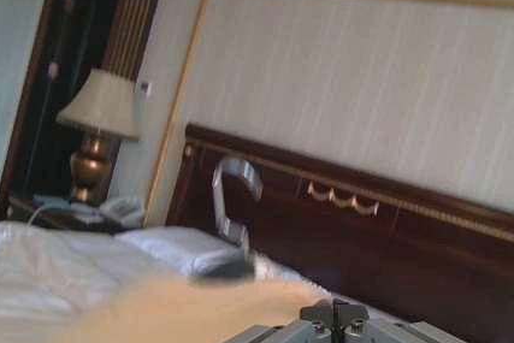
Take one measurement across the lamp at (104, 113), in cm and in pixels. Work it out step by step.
True size ≈ 59.5 cm
Edges: (71, 170), (126, 78)
Size in the image = sqrt((126 - 71)^2 + (170 - 78)^2) = 107 px
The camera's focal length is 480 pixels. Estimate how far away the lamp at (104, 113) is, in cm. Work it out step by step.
Depth = focal length * true size / size in the image = 480 * 59.5 / 107 = 266.9 cm
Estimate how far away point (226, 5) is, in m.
2.563
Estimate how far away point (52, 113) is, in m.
3.554
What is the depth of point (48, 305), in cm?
125.5
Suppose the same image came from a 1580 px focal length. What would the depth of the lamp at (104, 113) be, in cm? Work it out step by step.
Depth = focal length * true size / size in the image = 1580 * 59.5 / 107 = 878.6 cm
